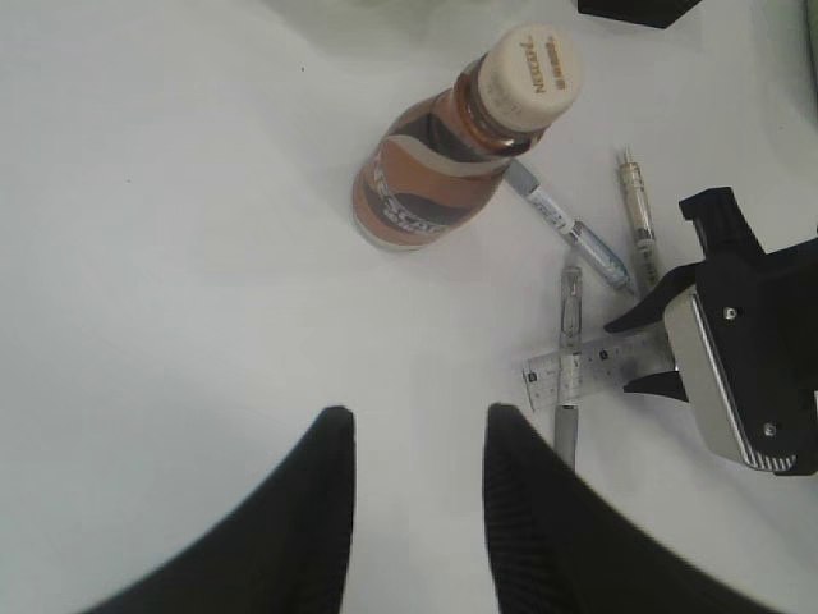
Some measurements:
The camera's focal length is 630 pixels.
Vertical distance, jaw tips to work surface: 8.5in
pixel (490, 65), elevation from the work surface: 6.2in
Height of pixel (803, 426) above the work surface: 5.3in
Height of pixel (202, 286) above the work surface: 0.0in
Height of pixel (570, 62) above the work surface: 6.5in
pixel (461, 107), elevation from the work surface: 5.4in
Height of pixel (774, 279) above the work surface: 5.6in
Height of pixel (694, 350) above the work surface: 4.6in
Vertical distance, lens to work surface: 13.1in
